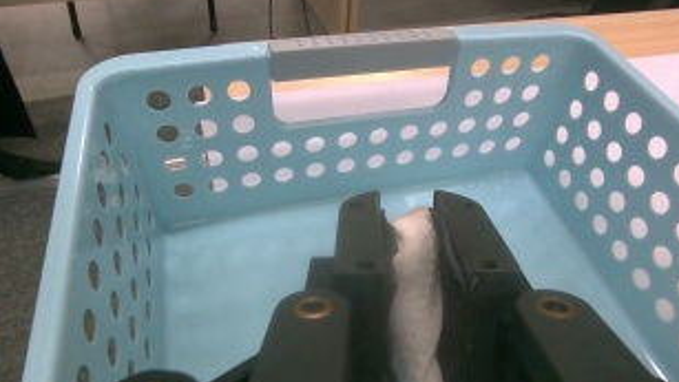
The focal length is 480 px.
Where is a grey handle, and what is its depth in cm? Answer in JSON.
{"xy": [363, 54], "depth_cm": 19.5}
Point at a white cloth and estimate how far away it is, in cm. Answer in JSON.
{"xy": [416, 303], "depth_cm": 8.5}
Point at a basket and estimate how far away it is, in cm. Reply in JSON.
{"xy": [669, 191], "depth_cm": 18.2}
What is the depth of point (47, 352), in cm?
10.0
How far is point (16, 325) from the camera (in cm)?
89.0
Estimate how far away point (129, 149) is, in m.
0.184
